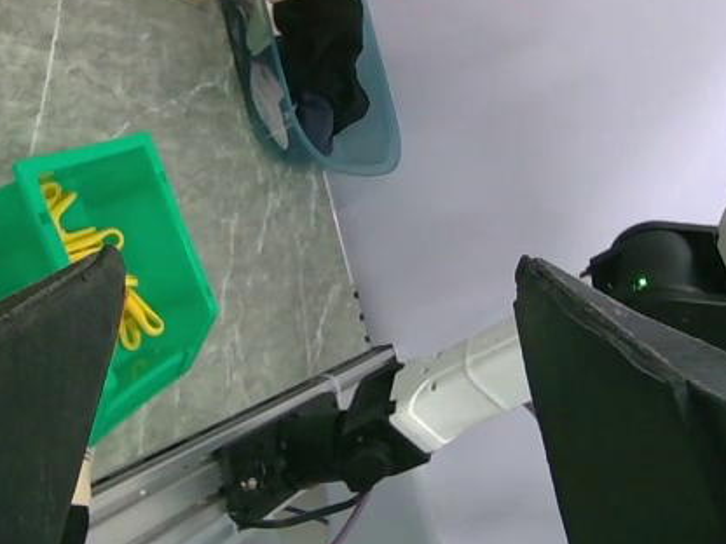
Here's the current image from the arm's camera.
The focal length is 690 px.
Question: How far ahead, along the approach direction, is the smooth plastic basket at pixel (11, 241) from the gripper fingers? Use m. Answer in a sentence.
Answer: Looking down the gripper's axis, the fingertips are behind the smooth plastic basket at pixel (11, 241) by 0.148 m.

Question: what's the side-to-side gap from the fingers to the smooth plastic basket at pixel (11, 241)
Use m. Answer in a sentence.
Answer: The side offset from the fingertips to the smooth plastic basket at pixel (11, 241) works out to 0.193 m to the left.

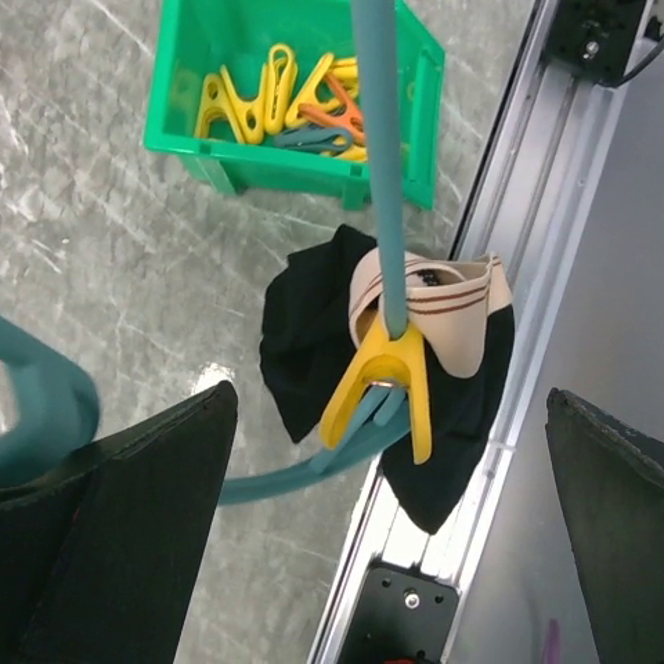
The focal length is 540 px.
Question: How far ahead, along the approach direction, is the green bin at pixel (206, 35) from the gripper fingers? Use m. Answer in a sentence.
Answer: Looking down the gripper's axis, the fingertips are behind the green bin at pixel (206, 35) by 0.298 m.

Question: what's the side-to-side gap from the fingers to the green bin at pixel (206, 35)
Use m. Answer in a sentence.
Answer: The side offset from the fingertips to the green bin at pixel (206, 35) works out to 0.134 m to the left.

